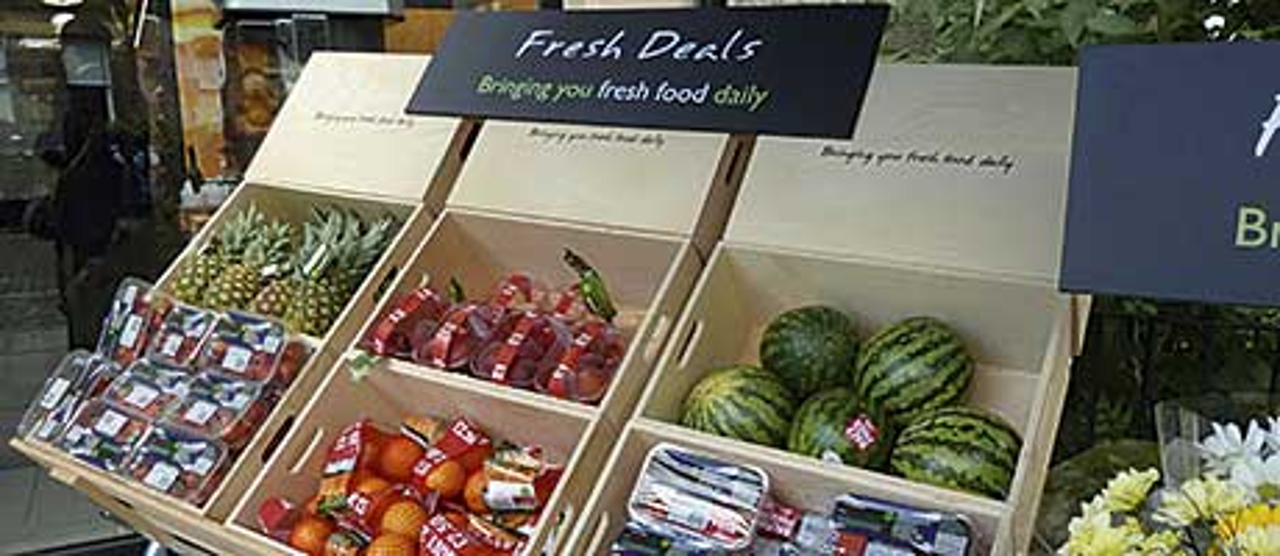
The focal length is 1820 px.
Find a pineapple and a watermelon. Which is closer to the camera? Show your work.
Pineapple: pixel (332, 268), depth ≈ 419.8 cm
Watermelon: pixel (958, 451), depth ≈ 312.0 cm
Comparison: 312.0 < 419.8
Answer: watermelon
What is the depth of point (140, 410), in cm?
400.0
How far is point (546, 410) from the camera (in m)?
3.54
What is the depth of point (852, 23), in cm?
335.8
